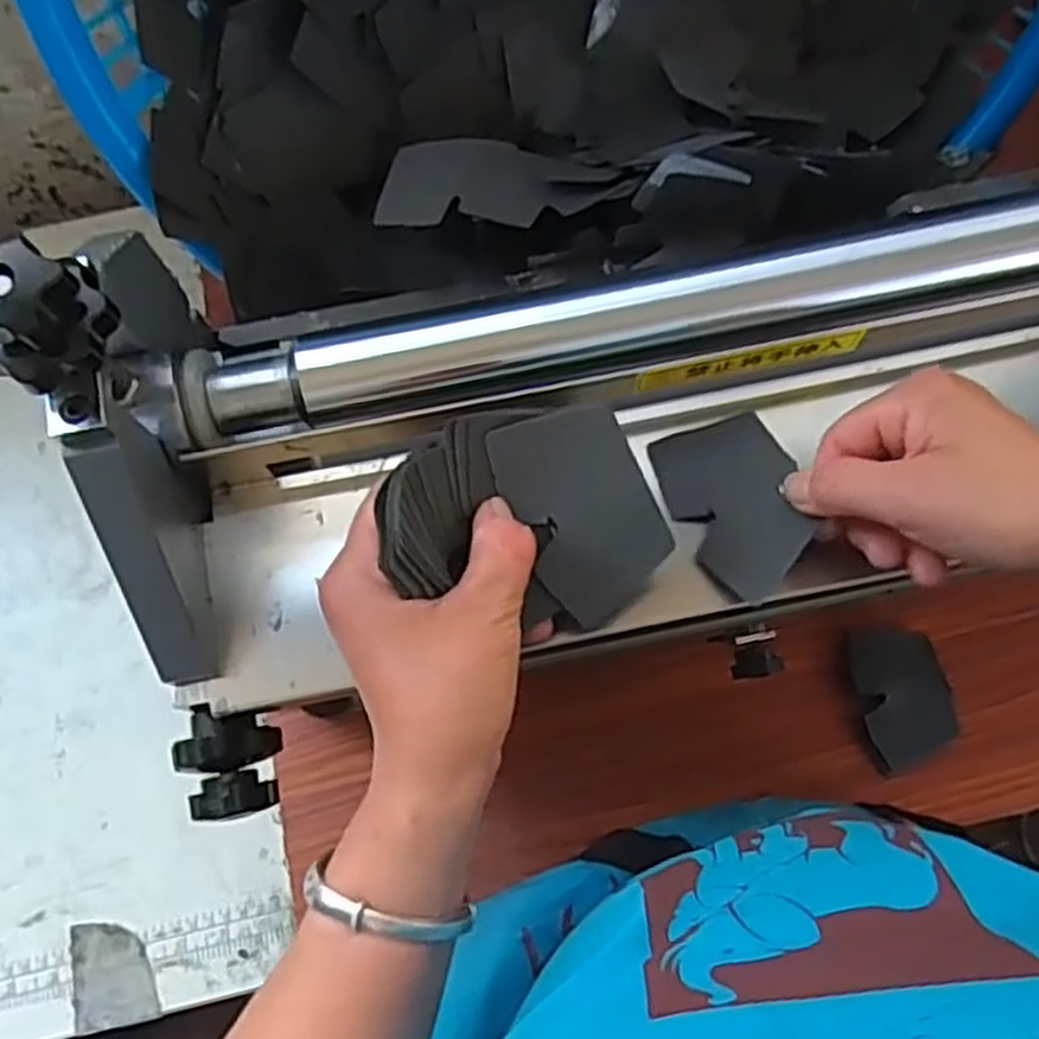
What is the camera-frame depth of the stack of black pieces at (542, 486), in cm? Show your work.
Edges: (374, 518), (665, 520)
Physical size across the line of sight ≈ 10.9 cm
Apparent size = √((665 - 374)² + (520 - 518)²) = 291 px
Focal length ≈ 920 px
Depth = focal length · physical size / apparent size = 920 · 10.9 / 291 = 34.5 cm
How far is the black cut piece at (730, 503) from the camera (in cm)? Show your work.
Edges: (709, 425), (770, 597)
Physical size across the line of sight ≈ 7.8 cm
Apparent size = √((770 - 709)² + (597 - 425)²) = 182 px
Depth = focal length · physical size / apparent size = 920 · 7.8 / 182 = 39.4 cm
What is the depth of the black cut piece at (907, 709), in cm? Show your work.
Edges: (874, 625), (919, 765)
Physical size across the line of sight ≈ 9.0 cm
Apparent size = √((919 - 874)² + (765 - 625)²) = 147 px
Depth = focal length · physical size / apparent size = 920 · 9.0 / 147 = 56.3 cm
